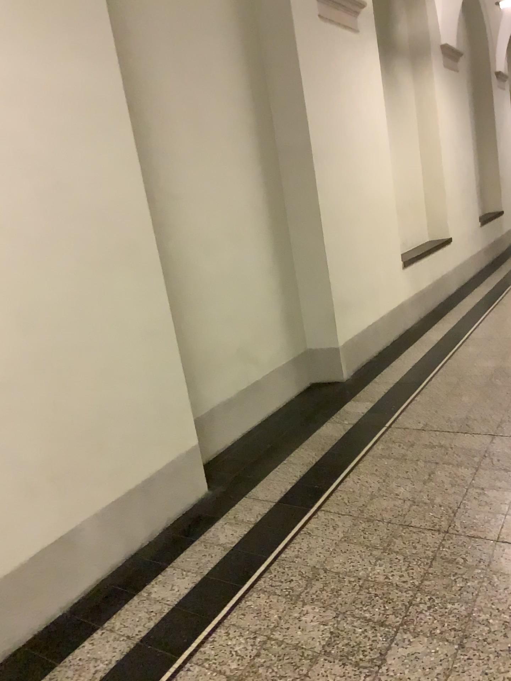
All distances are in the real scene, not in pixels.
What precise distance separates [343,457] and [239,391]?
3.03 ft

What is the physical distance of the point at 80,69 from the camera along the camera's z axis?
246 cm

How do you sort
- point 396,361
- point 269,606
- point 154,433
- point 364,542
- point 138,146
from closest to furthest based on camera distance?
point 269,606
point 364,542
point 154,433
point 138,146
point 396,361

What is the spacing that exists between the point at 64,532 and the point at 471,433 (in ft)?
7.33

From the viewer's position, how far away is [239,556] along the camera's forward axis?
2482 millimetres

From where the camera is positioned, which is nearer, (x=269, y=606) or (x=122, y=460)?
(x=269, y=606)

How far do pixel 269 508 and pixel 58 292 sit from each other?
147 centimetres

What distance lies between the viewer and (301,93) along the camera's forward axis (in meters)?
4.16

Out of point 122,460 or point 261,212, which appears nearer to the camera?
point 122,460

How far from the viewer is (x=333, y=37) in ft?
15.0

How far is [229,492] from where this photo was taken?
3.09 m

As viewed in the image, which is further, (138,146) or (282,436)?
(282,436)

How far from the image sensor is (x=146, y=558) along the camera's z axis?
2586 mm

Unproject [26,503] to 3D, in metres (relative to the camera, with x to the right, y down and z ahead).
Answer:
(-0.88, 0.66, 2.20)

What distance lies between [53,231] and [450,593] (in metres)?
2.06

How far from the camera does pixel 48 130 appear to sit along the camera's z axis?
2.31 meters

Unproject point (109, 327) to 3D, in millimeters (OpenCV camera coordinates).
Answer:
(-661, -27, 2578)

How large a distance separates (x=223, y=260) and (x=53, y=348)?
5.44ft

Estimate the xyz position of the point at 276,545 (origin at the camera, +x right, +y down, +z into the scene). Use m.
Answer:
(0.10, 0.94, 2.52)

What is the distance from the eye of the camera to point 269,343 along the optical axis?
13.8 feet

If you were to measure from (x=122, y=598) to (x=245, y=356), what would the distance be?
75.5 inches

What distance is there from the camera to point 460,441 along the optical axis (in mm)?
3170

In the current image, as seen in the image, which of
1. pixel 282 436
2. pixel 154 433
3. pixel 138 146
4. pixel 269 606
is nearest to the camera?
pixel 269 606
